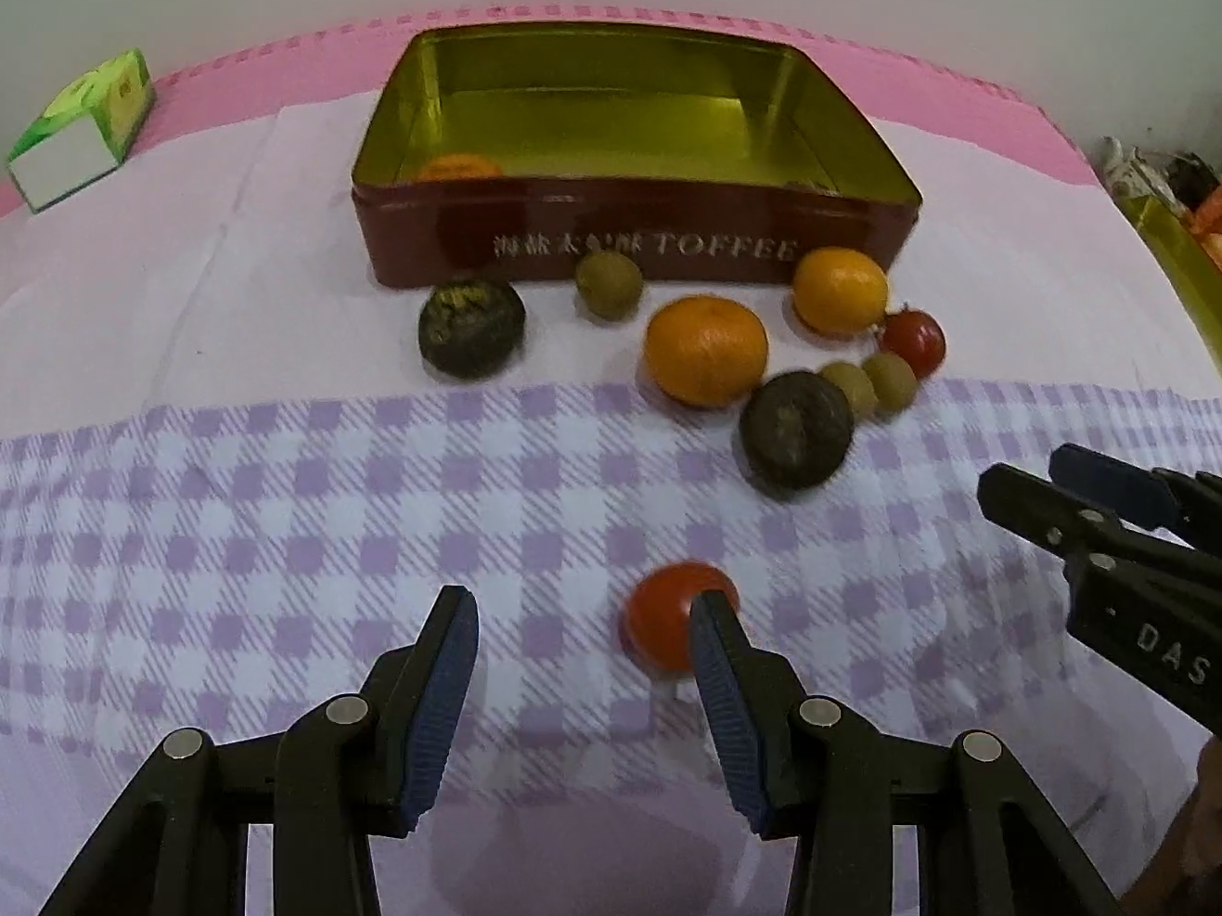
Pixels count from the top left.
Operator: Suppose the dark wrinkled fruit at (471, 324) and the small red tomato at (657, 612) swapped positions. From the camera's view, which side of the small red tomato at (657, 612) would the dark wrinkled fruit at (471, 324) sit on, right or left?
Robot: right
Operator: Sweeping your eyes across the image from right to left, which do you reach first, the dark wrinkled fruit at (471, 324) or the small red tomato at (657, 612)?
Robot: the small red tomato
